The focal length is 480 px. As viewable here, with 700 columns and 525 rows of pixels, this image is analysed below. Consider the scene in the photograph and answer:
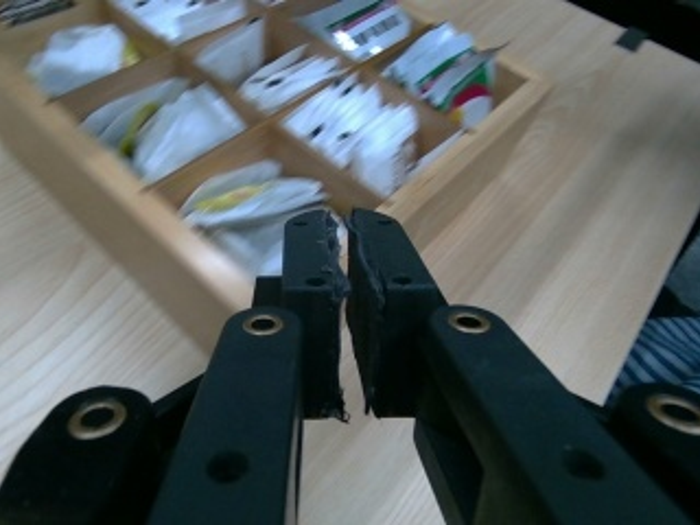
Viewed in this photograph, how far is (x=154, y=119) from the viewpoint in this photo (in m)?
0.22

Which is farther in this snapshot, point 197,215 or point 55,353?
point 55,353

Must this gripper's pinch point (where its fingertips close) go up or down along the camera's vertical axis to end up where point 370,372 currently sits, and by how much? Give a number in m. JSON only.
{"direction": "down", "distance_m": 0.025}

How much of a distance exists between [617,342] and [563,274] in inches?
1.87

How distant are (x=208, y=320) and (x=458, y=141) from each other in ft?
0.47

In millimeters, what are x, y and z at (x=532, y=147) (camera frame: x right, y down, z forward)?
(134, -85, 364)

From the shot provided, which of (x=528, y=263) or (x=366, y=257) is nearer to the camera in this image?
(x=366, y=257)

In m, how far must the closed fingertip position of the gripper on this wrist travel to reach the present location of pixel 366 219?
0.01

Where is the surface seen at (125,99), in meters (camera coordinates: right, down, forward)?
(-0.107, -0.078, 0.217)

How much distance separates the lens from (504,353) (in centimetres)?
7.2

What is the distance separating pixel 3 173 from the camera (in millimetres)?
258

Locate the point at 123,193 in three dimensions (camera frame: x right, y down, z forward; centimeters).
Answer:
(-8.9, -2.7, 17.9)

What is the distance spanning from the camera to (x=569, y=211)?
33.2 centimetres

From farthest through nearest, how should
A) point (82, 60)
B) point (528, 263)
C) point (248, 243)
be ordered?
point (528, 263) > point (82, 60) > point (248, 243)

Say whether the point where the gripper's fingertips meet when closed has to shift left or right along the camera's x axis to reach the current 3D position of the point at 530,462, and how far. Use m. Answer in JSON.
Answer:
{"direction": "right", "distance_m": 0.025}

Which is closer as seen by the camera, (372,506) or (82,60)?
(372,506)

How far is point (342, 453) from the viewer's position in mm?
212

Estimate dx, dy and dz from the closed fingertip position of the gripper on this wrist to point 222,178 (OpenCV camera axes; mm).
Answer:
(-53, -34, 103)

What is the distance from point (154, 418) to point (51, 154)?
19.8cm

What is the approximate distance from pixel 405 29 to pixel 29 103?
214 mm

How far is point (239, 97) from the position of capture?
0.22 metres

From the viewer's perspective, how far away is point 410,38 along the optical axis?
0.28m

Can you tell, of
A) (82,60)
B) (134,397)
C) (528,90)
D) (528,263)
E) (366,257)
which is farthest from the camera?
(528,263)

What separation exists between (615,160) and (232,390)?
389 millimetres

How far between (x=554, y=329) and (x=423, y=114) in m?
0.14

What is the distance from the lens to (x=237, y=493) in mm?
47

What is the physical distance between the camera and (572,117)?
15.64 inches
